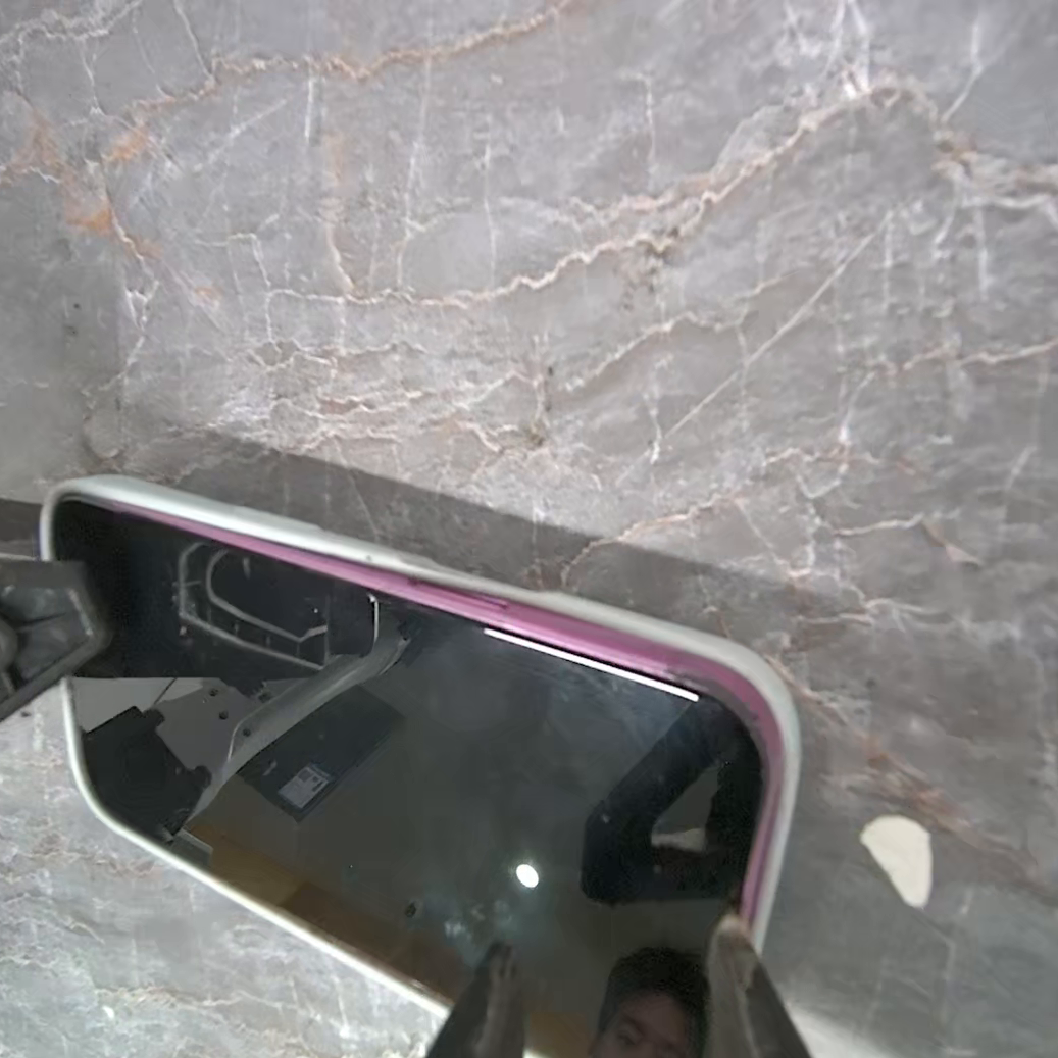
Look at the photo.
depth to the phone at column 434, row 758: 12.3 cm
the phone at column 434, row 758 real width: 7.7 cm
